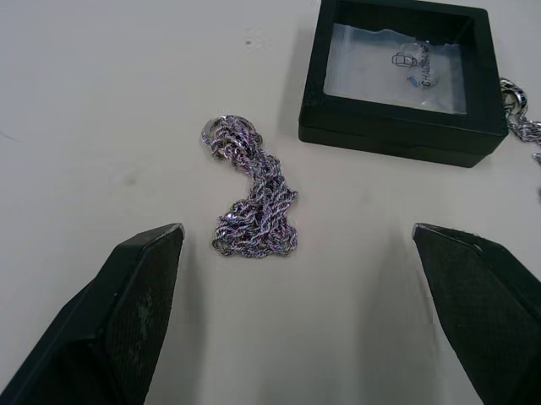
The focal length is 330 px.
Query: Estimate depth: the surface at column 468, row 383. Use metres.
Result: around 0.089 metres
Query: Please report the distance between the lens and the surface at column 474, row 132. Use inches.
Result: around 4.3 inches
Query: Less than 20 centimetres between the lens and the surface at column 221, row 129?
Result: yes
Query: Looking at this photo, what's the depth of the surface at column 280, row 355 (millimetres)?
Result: around 93 millimetres
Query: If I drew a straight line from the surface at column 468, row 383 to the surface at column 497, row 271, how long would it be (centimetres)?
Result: around 4.4 centimetres
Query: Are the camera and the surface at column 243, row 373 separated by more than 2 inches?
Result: yes
